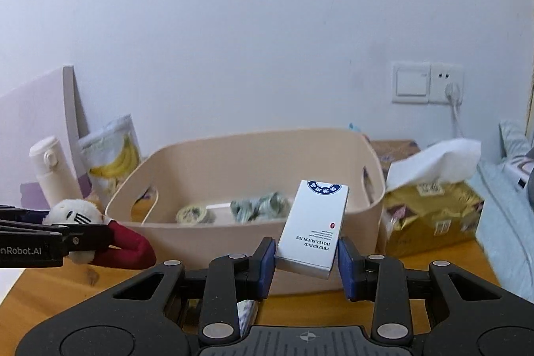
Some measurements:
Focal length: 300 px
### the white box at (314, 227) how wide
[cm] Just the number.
2.8

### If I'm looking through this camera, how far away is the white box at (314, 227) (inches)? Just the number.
5.7

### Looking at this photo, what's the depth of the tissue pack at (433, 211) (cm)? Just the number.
31.8

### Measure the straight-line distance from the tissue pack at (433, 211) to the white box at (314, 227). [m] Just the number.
0.222

